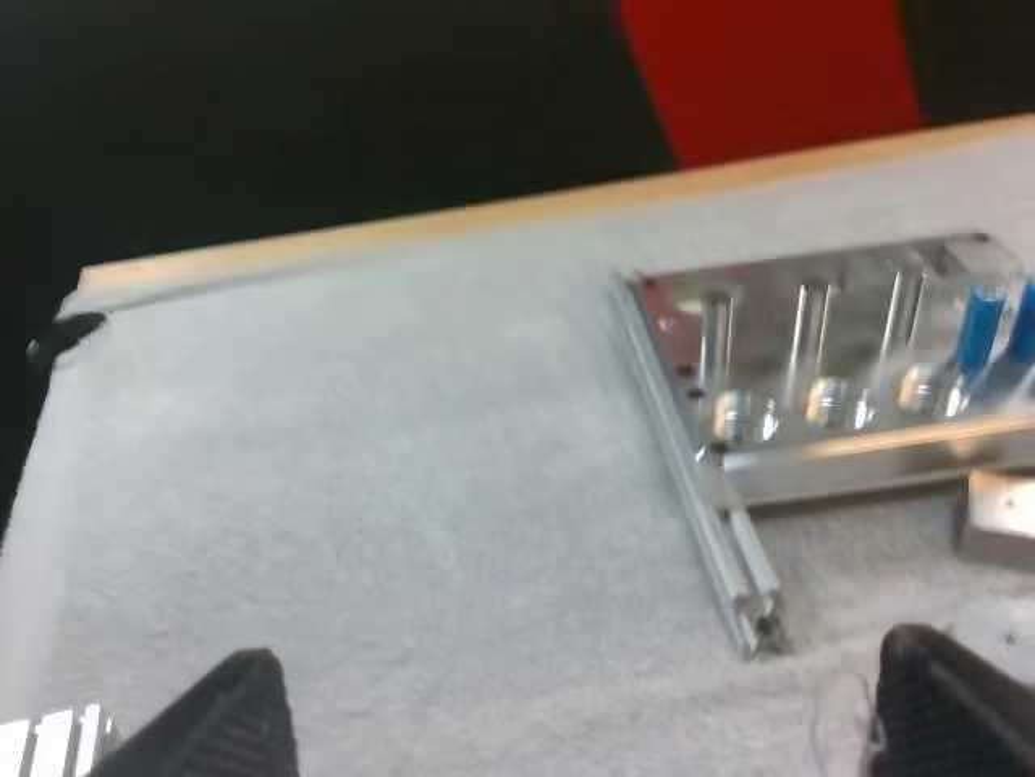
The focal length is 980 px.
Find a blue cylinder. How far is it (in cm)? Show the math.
Position in the image: (987, 300)
Opposite edges: (966, 376), (990, 287)
Apparent size = √((990 − 966)² + (376 − 287)²) = 92 px
Actual size ≈ 5.0 cm
Distance from the camera = focal length × actual size / apparent size = 980 × 5.0 / 92 = 53.3 cm
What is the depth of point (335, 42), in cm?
103.4
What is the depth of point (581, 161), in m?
1.181
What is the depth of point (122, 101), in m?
1.022
